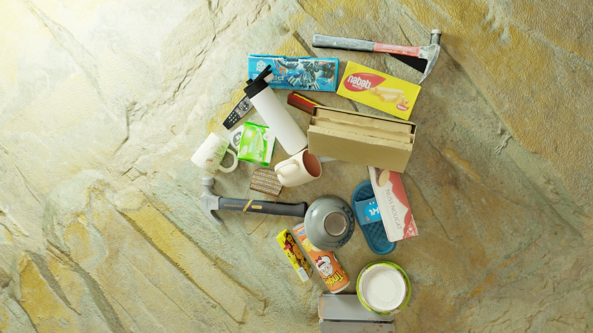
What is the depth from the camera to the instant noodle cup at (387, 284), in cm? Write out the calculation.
Edge pixels: (356, 289), (411, 289)
Actual span parallel to the image plane: about 14.5 cm
Apparent span = 411 - 356 = 55 px
Focal length: about 430 px
Distance from the camera = focal length * actual span / apparent span = 430 * 14.5 / 55 = 113.4 cm
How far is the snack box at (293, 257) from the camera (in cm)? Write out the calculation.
Edge pixels: (280, 231), (309, 279)
Actual span parallel to the image plane: about 15.7 cm
Apparent span = sqrt((309 - 280)^2 + (279 - 231)^2) = 56 px
Distance from the camera = focal length * actual span / apparent span = 430 * 15.7 / 56 = 120.6 cm
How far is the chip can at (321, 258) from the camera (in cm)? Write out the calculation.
Edge pixels: (301, 222), (342, 290)
Actual span parallel to the image plane: about 22.2 cm
Apparent span = sqrt((342 - 301)^2 + (290 - 222)^2) = 79 px
Distance from the camera = focal length * actual span / apparent span = 430 * 22.2 / 79 = 120.8 cm
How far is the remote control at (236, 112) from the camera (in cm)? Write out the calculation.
Edge pixels: (224, 125), (249, 100)
Actual span parallel to the image plane: about 10.3 cm
Apparent span = sqrt((249 - 224)^2 + (125 - 100)^2) = 35 px
Distance from the camera = focal length * actual span / apparent span = 430 * 10.3 / 35 = 126.5 cm
